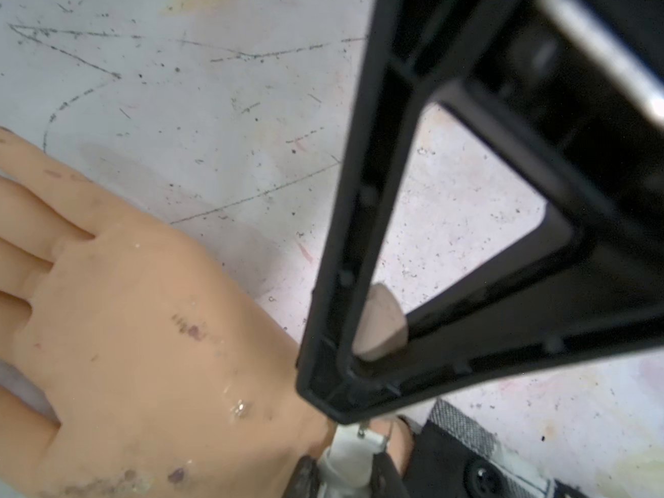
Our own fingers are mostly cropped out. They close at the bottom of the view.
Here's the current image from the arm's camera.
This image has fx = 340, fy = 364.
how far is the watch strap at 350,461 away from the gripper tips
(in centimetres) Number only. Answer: 0.7
